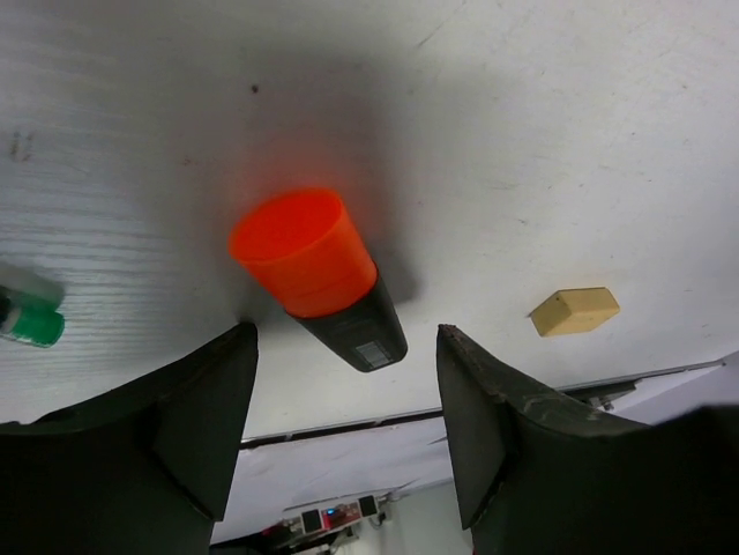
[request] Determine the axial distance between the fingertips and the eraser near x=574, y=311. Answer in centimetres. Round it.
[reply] 3
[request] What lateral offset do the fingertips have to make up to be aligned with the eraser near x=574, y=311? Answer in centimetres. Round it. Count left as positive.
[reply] -10
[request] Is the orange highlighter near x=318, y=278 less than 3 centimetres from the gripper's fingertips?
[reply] No
